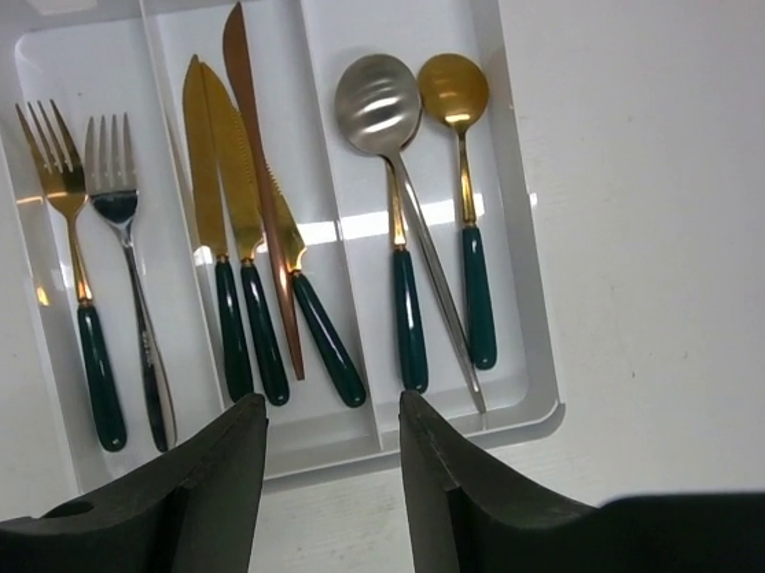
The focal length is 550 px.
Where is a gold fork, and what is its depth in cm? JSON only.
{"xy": [56, 164], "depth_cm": 29.2}
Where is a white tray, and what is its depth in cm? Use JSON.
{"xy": [106, 55], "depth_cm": 29.6}
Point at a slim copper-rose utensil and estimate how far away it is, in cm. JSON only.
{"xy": [236, 58], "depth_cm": 30.2}
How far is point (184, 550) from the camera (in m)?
0.073
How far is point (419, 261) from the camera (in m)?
0.319
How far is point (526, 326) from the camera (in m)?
0.325
